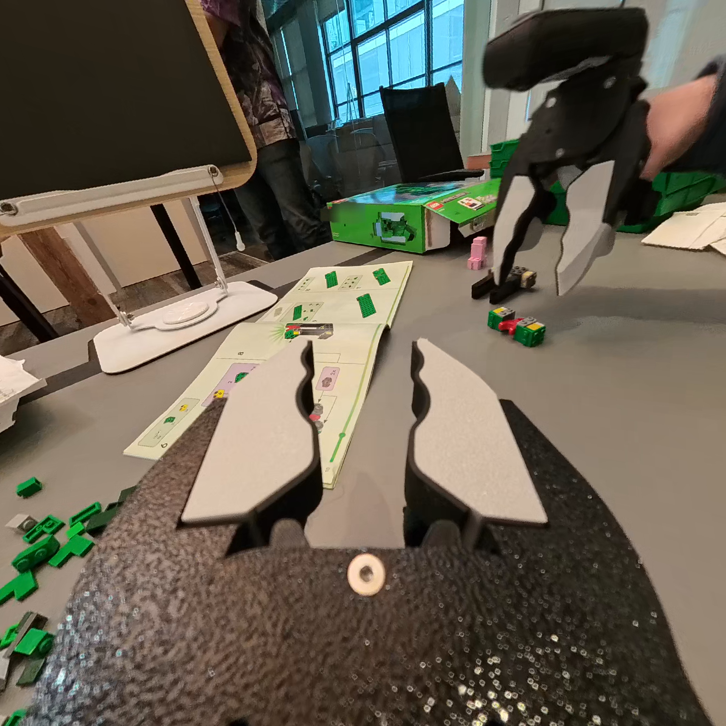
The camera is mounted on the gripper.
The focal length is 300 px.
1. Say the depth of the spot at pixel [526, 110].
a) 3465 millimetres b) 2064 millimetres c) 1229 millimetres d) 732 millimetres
a
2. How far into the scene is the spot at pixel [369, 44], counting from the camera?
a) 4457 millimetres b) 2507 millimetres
a
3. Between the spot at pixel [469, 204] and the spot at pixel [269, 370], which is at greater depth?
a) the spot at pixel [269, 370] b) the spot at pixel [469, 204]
b
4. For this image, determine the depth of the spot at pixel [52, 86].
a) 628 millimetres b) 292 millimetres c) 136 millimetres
b
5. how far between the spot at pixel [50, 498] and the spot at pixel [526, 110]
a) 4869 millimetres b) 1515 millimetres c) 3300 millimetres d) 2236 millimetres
a
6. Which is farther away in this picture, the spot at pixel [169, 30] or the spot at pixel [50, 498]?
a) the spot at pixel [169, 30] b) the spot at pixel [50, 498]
a
